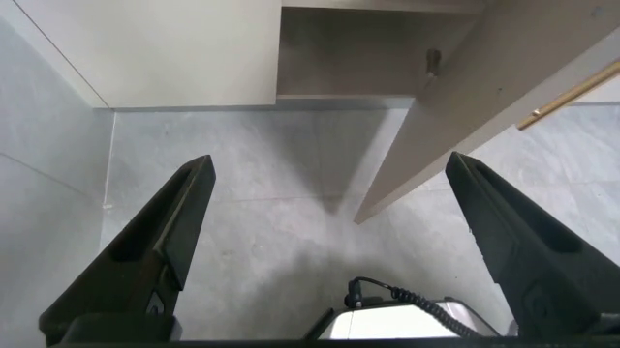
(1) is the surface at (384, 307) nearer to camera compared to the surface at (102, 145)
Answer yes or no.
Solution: yes
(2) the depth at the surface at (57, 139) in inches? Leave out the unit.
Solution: 25
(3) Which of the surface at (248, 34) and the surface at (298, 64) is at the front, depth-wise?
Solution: surface at (248, 34)
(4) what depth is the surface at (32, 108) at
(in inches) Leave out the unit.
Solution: 22
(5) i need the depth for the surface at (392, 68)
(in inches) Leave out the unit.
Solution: 35
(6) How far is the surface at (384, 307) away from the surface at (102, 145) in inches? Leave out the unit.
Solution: 30
